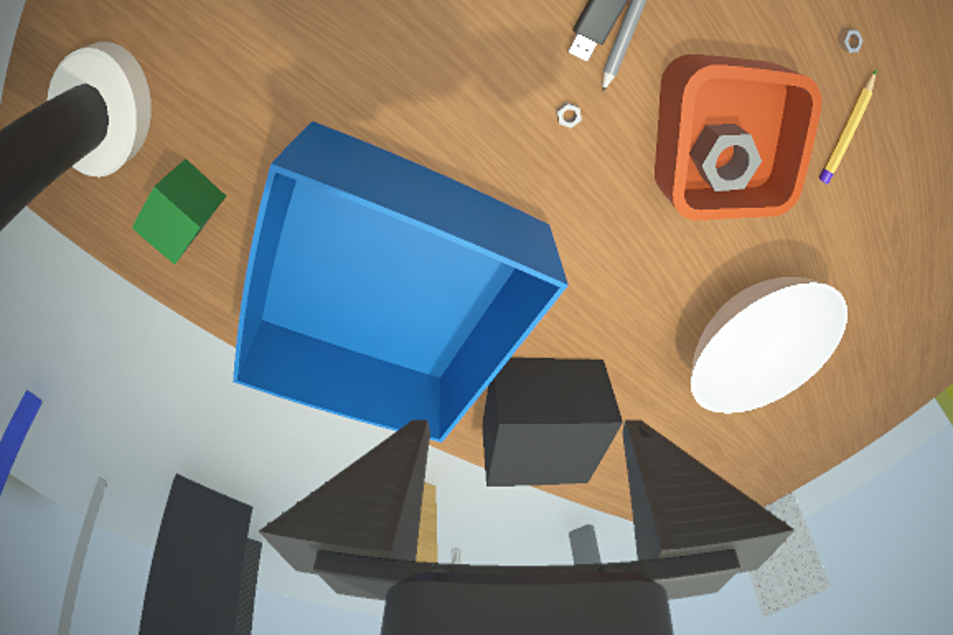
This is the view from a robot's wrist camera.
**Question:** Is the pen at <632, 17> left or right of the robot hand?
(A) right
(B) left
**Answer:** A

**Question:** For the next grasp on the bin at <386, 286>, shift left or shift right?
(A) left
(B) right
**Answer:** A

**Question:** what sideways move puts the gripper in line with the nut at <734, 165>?
(A) left: 13.7 cm
(B) right: 13.7 cm
**Answer:** B

**Question:** Say the depth of the box at <548, 421>.
(A) 16.8 cm
(B) 8.6 cm
(C) 32.9 cm
(D) 4.4 cm
**Answer:** C

**Question:** Give the horizontal offset in the image from the fingertips to the tray at <742, 106>.
(A) right: 13.8 cm
(B) left: 13.8 cm
**Answer:** A

**Question:** Are the gripper fingertips closer than 55 cm to the cube at <177, 210>?
(A) Yes
(B) No
**Answer:** A

